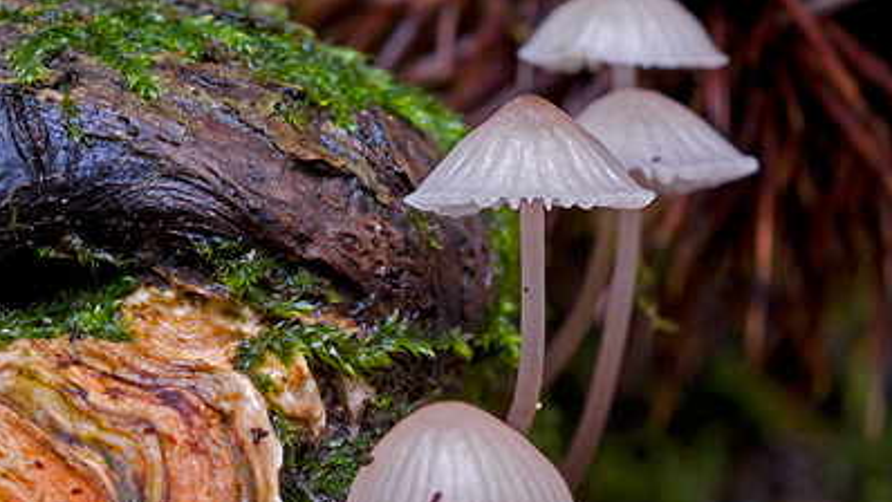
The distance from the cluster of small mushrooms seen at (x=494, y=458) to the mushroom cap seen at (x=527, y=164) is 2 cm.
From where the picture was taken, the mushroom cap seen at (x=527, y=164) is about 13 cm away.
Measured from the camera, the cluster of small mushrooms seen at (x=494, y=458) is 13 cm away.
